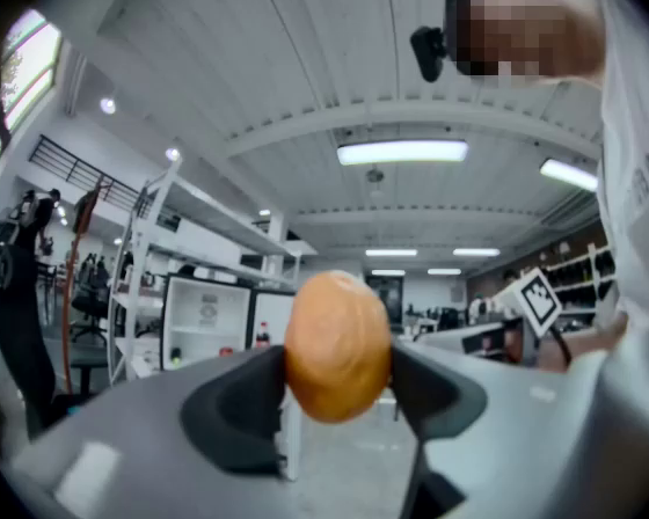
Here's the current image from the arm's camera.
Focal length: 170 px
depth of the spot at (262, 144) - 157.7 cm
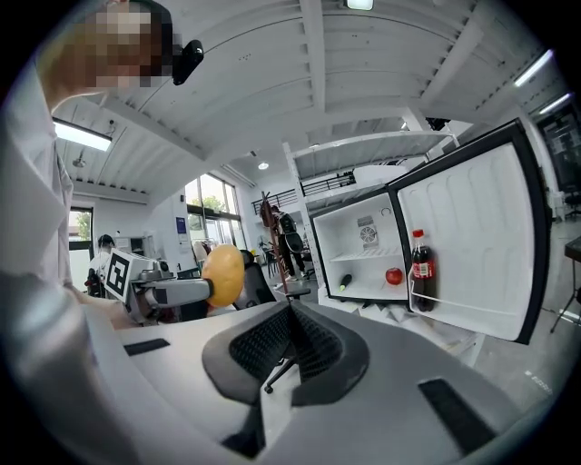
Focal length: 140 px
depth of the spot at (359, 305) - 55.3 cm
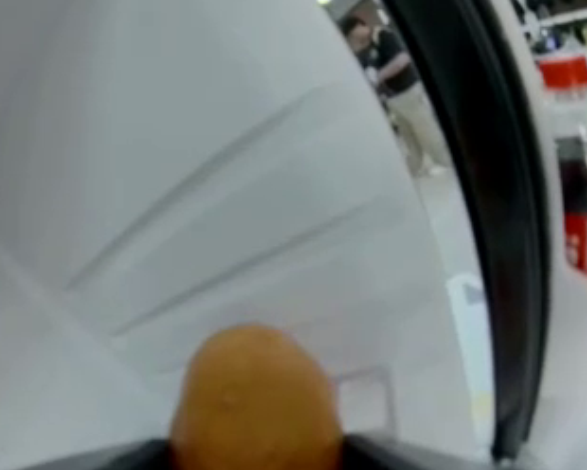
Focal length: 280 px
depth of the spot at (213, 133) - 9.6 cm
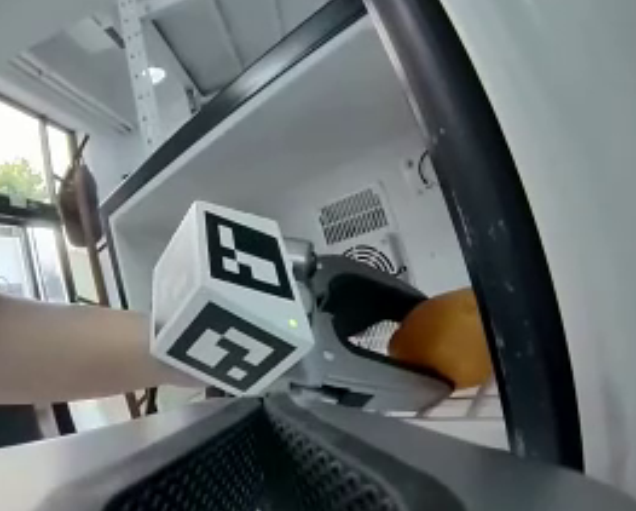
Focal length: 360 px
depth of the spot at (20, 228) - 397.5 cm
